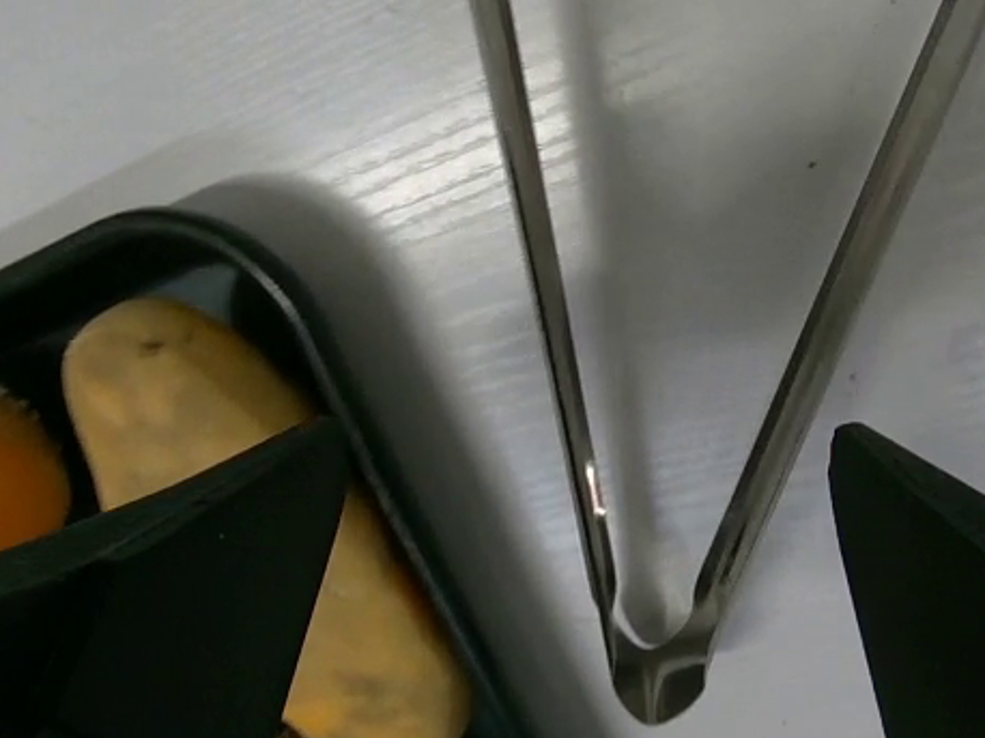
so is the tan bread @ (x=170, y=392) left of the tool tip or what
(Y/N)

Y

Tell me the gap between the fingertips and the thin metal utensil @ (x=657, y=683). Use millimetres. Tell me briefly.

90 millimetres in a straight line.

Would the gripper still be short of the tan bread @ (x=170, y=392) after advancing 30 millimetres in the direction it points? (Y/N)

N

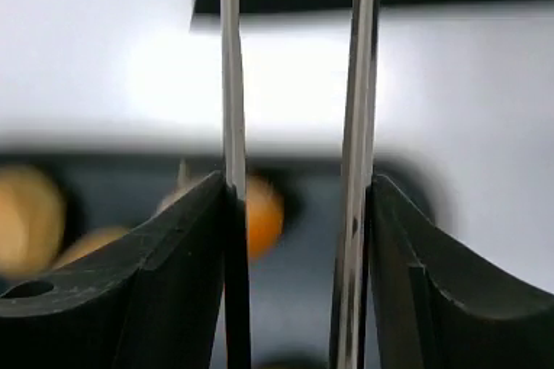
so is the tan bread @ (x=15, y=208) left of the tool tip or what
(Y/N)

Y

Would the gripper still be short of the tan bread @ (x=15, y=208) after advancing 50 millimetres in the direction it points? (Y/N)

Y

